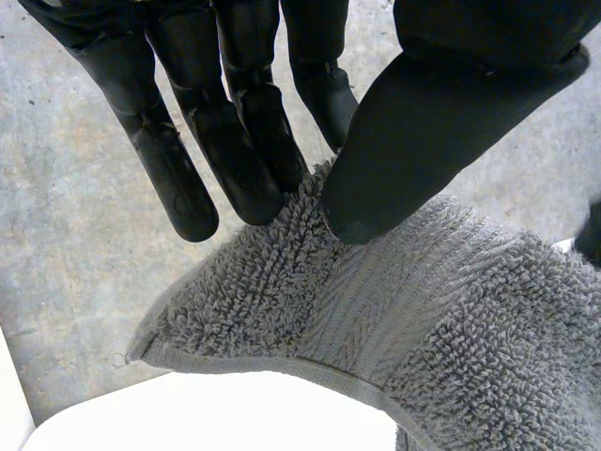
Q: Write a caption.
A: A black robot hand grips the edge of a grey towel.
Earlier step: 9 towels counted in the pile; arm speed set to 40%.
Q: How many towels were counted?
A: 9 towels
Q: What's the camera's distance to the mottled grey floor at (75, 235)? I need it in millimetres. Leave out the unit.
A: 571
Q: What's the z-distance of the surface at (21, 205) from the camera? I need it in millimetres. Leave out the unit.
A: 546
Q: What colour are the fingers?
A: Black
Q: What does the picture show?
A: A black robotic hand is pinching a piece of grey terry cloth above a white surface, with a mottled floor behind it.
